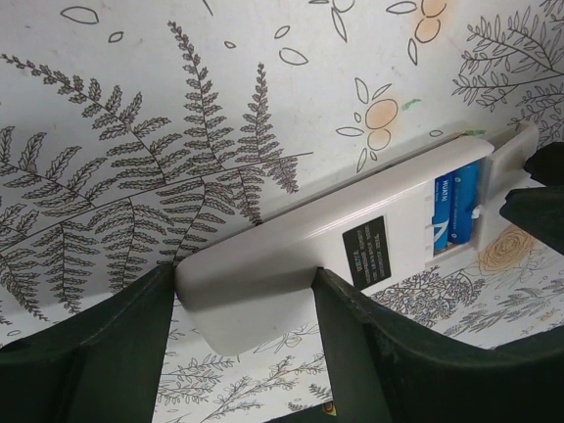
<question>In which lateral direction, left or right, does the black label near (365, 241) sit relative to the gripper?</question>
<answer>right</answer>
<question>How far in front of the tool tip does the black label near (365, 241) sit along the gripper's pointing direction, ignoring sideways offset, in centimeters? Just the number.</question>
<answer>1</answer>
